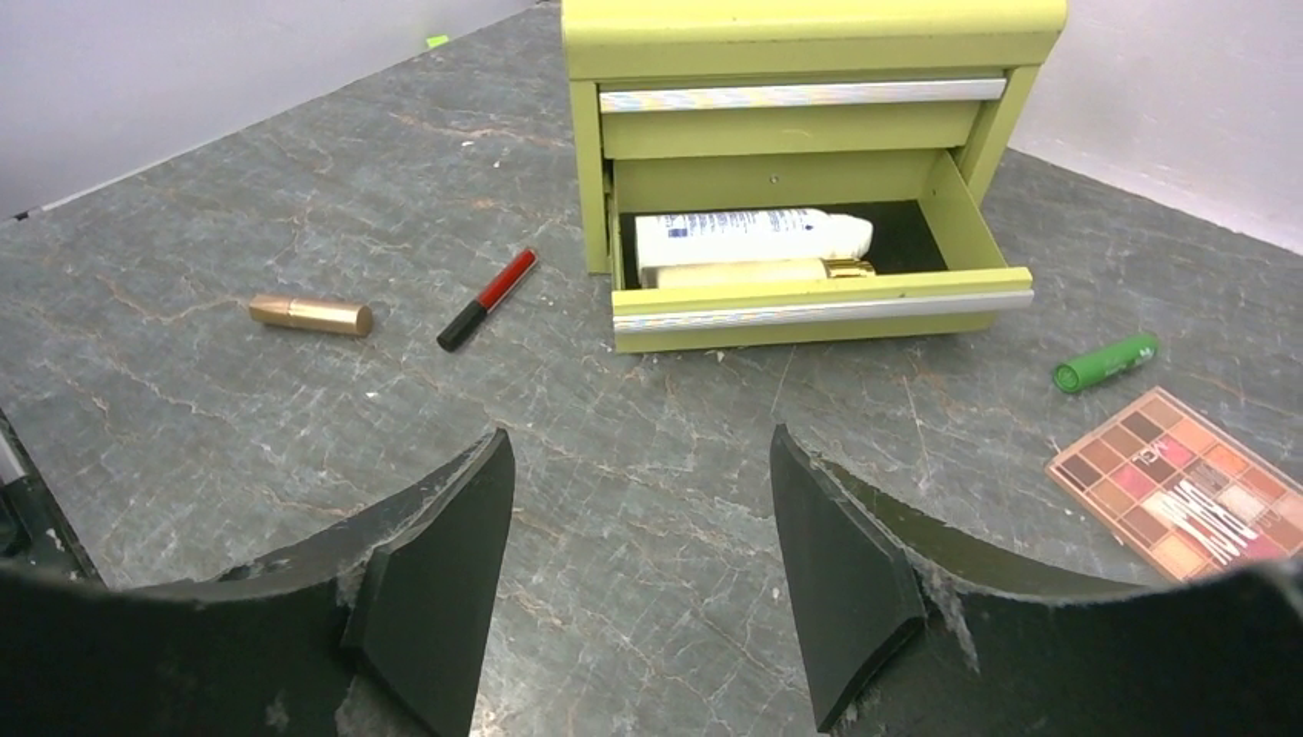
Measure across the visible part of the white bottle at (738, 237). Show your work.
Actual size ≈ 15.5 cm
Endpoints: (637, 247), (871, 226)
Apparent size = √((871 - 637)² + (247 - 226)²) = 235 px
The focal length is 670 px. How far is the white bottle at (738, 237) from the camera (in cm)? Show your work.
Distance from the camera = focal length · actual size / apparent size = 670 · 15.5 / 235 = 44.2 cm
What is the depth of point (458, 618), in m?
0.106
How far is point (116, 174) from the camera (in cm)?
63.9
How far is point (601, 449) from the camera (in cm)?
38.7
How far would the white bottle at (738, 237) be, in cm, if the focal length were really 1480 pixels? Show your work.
Distance from the camera = focal length · actual size / apparent size = 1480 · 15.5 / 235 = 97.6 cm
